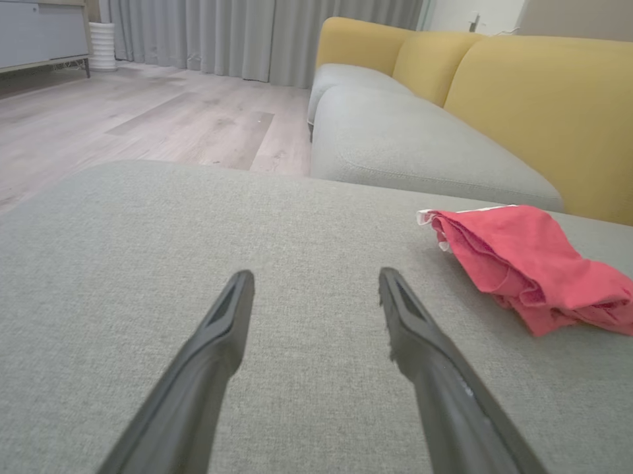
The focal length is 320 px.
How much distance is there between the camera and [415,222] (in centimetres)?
38.7

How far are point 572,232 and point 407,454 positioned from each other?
16.71 inches

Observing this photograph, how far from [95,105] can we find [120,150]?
808 millimetres

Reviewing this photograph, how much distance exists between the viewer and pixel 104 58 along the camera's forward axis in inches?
111.63

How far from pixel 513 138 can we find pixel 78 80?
2943 mm

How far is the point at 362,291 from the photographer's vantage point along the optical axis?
26.7cm

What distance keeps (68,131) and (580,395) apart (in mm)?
2001

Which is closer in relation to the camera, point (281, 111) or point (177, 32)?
point (281, 111)

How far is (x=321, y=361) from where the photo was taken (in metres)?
0.210

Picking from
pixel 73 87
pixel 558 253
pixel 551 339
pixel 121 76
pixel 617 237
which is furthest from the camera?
pixel 121 76

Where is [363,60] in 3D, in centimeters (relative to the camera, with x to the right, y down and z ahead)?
(39.1, -146.5, 271.9)

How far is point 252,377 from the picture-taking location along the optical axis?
19.5cm

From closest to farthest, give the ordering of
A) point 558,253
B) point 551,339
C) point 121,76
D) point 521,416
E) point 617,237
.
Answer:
point 521,416, point 551,339, point 558,253, point 617,237, point 121,76

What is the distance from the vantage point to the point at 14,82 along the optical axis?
7.008 feet

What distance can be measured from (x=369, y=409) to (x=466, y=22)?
9.158ft

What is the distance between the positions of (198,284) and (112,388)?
92mm

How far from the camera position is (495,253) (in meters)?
0.253

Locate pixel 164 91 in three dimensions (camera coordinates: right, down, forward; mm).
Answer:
(-1182, -1138, 2517)

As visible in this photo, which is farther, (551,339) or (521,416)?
(551,339)

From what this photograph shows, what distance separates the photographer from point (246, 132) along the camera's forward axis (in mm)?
1903

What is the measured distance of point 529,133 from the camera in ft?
3.201

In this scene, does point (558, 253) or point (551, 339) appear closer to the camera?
point (551, 339)

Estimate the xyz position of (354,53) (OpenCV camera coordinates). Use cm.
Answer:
(31.3, -151.9, 270.8)
